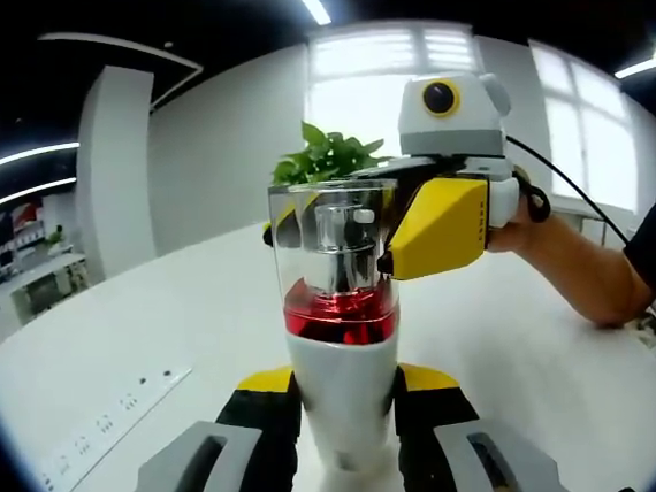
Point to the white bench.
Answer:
[136,322]

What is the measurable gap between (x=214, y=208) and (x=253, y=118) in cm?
112.0

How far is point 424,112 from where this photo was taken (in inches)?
5.78

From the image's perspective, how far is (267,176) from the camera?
2.40m

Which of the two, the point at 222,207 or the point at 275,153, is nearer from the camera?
the point at 275,153

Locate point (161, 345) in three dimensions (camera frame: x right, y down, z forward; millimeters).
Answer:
(-225, 128, 251)

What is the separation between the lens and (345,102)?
2.06 meters

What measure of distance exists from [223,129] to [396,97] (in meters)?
1.90

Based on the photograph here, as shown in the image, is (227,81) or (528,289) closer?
(528,289)

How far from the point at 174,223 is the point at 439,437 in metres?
3.62

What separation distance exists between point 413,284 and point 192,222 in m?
3.09

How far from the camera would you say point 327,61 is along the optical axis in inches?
78.72

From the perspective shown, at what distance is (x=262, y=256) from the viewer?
2.111ft

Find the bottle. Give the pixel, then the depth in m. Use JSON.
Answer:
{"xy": [343, 356], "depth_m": 0.071}

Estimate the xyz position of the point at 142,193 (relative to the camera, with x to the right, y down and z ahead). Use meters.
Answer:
(-1.921, -0.556, 1.941)

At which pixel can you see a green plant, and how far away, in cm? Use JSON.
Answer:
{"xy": [326, 155], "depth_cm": 68.7}

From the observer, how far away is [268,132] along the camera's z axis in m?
2.30

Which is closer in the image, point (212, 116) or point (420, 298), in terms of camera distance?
point (420, 298)

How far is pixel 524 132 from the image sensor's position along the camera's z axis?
61.18 inches

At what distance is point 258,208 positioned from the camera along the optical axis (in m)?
2.50
